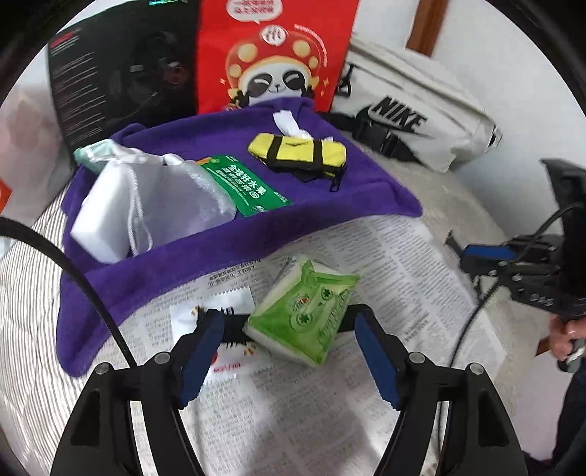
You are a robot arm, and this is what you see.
Question: To put the newspaper @ (292, 419) where the purple towel @ (127, 285) is, should it go right or left in the photo?
Answer: Left

Question: Is the green tissue pack @ (297, 319) too wide to fit in a gripper that opens to 12 centimetres? (yes/no)
Answer: No

Question: What is the camera-frame offset (left/right, up/down, forward/back) of the newspaper @ (292, 419) relative to the green tissue pack @ (297, 319)?
Answer: 0.3 centimetres to the left, 7.1 centimetres down and 0.8 centimetres back

Question: For reaching the purple towel @ (127, 285), does the newspaper @ (292, 419) go up or down in the picture?
Answer: Up

